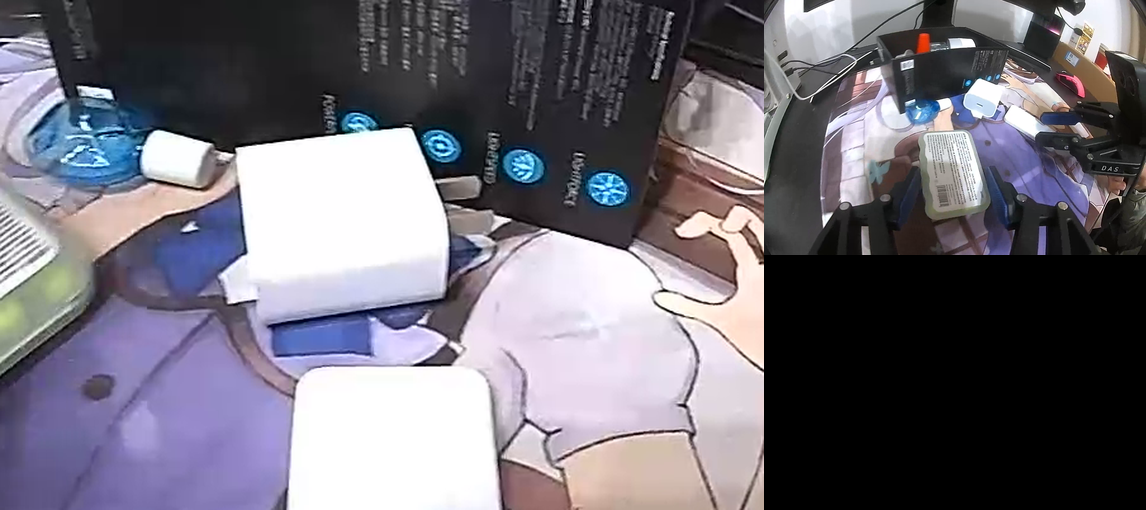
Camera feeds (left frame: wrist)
Query: gripper aperture needed for the white charger seen at (342, 225)? [m] Leave out the unit.
Result: 0.042
Query: Quick one: depth of the white charger seen at (342, 225)? [m] Leave out the unit.
Result: 0.161
